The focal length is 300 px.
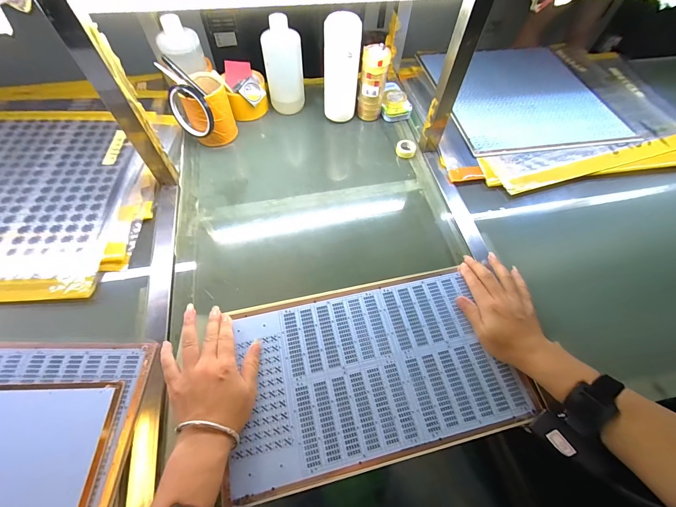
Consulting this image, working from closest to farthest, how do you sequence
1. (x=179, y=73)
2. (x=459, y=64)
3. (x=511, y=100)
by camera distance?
(x=459, y=64)
(x=179, y=73)
(x=511, y=100)

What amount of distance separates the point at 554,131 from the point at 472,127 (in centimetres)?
15.6

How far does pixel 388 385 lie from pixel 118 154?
23.79 inches

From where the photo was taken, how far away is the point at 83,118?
1.964ft

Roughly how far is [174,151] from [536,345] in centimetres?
67.1

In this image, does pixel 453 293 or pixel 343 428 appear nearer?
pixel 343 428

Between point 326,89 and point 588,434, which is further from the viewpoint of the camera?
point 326,89

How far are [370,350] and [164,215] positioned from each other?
0.398 m

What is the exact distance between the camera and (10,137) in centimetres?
56.3

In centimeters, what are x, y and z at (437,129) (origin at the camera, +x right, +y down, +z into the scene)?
(18.5, -23.1, 56.2)

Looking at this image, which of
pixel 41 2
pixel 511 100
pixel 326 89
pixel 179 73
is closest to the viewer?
pixel 41 2

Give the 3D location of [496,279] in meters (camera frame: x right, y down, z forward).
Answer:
(0.233, 0.038, 0.444)

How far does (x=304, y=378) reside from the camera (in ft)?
1.282

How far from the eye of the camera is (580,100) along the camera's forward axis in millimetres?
658

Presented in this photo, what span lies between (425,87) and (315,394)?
0.676 m

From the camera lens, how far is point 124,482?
0.329 metres

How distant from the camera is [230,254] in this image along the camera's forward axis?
1.570 feet

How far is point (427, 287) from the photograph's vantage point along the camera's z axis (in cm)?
46.1

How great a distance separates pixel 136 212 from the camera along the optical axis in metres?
0.494

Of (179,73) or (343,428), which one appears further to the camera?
(179,73)

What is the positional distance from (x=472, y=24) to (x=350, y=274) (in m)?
0.387

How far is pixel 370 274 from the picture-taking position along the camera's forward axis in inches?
19.04

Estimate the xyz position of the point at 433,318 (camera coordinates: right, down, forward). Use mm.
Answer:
(137, 94, 437)
